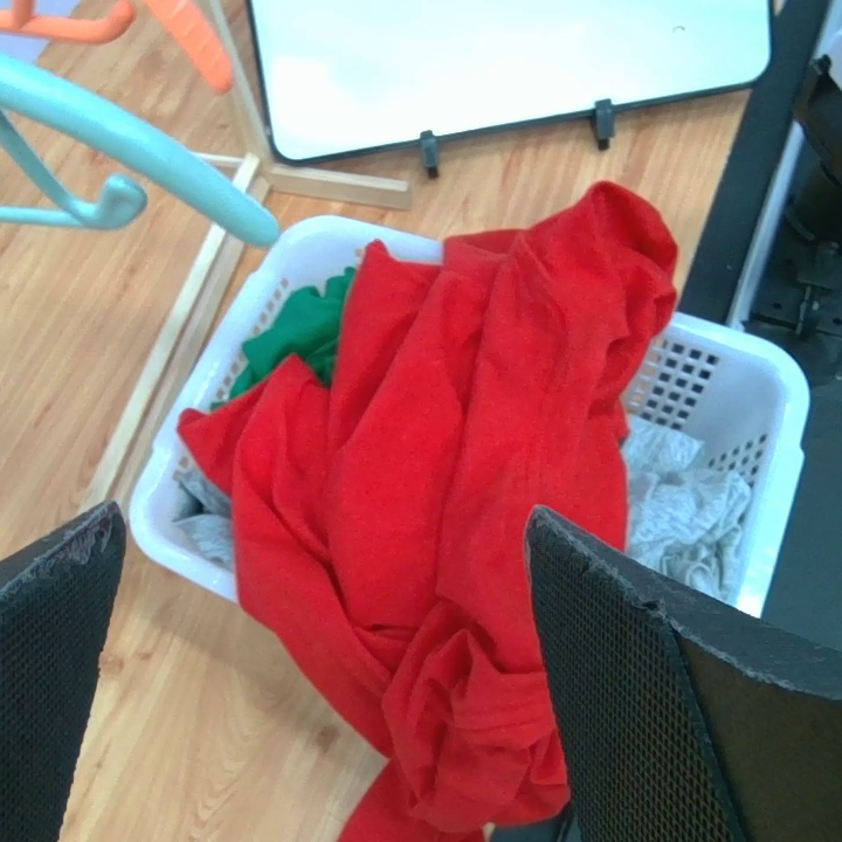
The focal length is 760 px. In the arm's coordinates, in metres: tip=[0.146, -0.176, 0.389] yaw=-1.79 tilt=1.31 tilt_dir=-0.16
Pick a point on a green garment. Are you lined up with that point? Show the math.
Green garment: at (302, 331)
Where the gripper would land, going straight down: (421, 672)
Gap right in the picture: about -0.070 m
Gap up in the picture: about 0.215 m
Picture right, in the arm's axes = (cos(yaw), sin(yaw)) = (cos(-1.79), sin(-1.79)) = (-0.217, -0.976)
Picture up, in the arm's axes = (-sin(yaw), cos(yaw)) = (0.976, -0.217)
Move = gap right * picture right + gap up * picture up = -0.070 * (-0.217, -0.976) + 0.215 * (0.976, -0.217) = (0.225, 0.022) m
New position = tip + move = (0.146, -0.176) + (0.225, 0.022) = (0.371, -0.154) m
Distance to move = sqrt(0.225^2 + 0.022^2) = 0.226 m
Lined up (within 0.02 m)? 0.226 >= 0.02, so no
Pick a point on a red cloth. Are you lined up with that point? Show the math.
Red cloth: at (386, 475)
Where the gripper would land, going straight down: (421, 672)
Gap right in the picture: about -0.015 m
Gap up in the picture: about 0.101 m
Picture right, in the arm's axes = (cos(yaw), sin(yaw)) = (cos(-1.79), sin(-1.79)) = (-0.217, -0.976)
Picture up, in the arm's axes = (-sin(yaw), cos(yaw)) = (0.976, -0.217)
Move = gap right * picture right + gap up * picture up = -0.015 * (-0.217, -0.976) + 0.101 * (0.976, -0.217) = (0.102, -0.007) m
New position = tip + move = (0.146, -0.176) + (0.102, -0.007) = (0.248, -0.183) m
Distance to move = sqrt(0.102^2 + (-0.007)^2) = 0.102 m
Lined up (within 0.02 m)? 0.102 >= 0.02, so no
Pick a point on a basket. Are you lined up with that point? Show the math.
Basket: at (718, 387)
Where the gripper would land, going straight down: (421, 672)
Gap right in the picture: about 0.184 m
Gap up in the picture: about 0.177 m
Picture right, in the arm's axes = (cos(yaw), sin(yaw)) = (cos(-1.79), sin(-1.79)) = (-0.217, -0.976)
Picture up, in the arm's axes = (-sin(yaw), cos(yaw)) = (0.976, -0.217)
Move = gap right * picture right + gap up * picture up = 0.184 * (-0.217, -0.976) + 0.177 * (0.976, -0.217) = (0.133, -0.218) m
New position = tip + move = (0.146, -0.176) + (0.133, -0.218) = (0.279, -0.394) m
Distance to move = sqrt(0.133^2 + (-0.218)^2) = 0.255 m
Lined up (within 0.02 m)? 0.255 >= 0.02, so no
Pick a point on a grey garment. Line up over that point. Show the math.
Grey garment: at (204, 522)
Where the gripper would land, going straight down: (421, 672)
Gap right in the picture: about -0.133 m
Gap up in the picture: about 0.097 m
Picture right, in the arm's axes = (cos(yaw), sin(yaw)) = (cos(-1.79), sin(-1.79)) = (-0.217, -0.976)
Picture up, in the arm's axes = (-sin(yaw), cos(yaw)) = (0.976, -0.217)
Move = gap right * picture right + gap up * picture up = -0.133 * (-0.217, -0.976) + 0.097 * (0.976, -0.217) = (0.124, 0.109) m
New position = tip + move = (0.146, -0.176) + (0.124, 0.109) = (0.270, -0.067) m
Distance to move = sqrt(0.124^2 + 0.109^2) = 0.165 m
Lined up before the move (within 0.02 m)? 0.165 >= 0.02, so no
